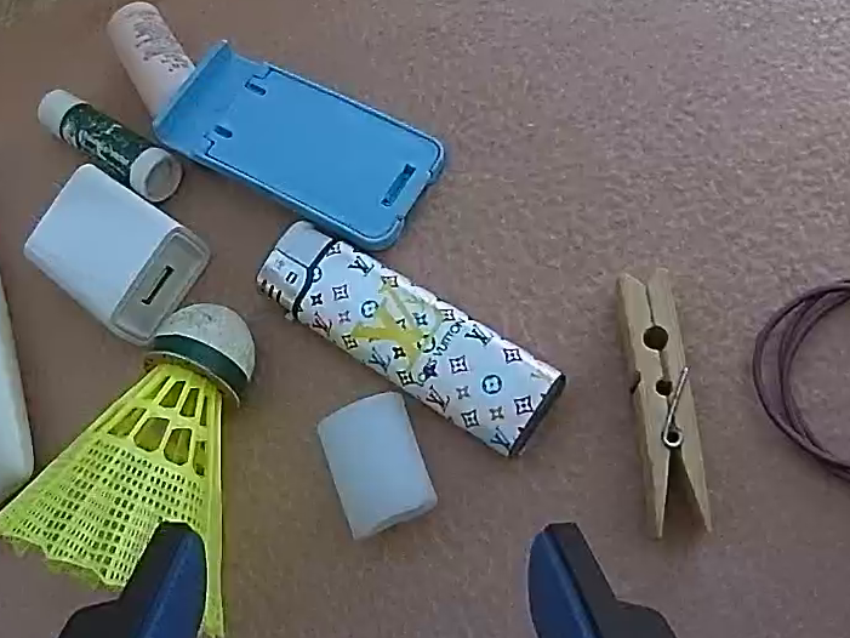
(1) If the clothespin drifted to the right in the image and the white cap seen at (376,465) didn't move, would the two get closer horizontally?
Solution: no
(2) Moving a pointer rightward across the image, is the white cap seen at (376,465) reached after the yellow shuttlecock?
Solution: yes
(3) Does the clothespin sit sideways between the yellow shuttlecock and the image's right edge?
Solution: yes
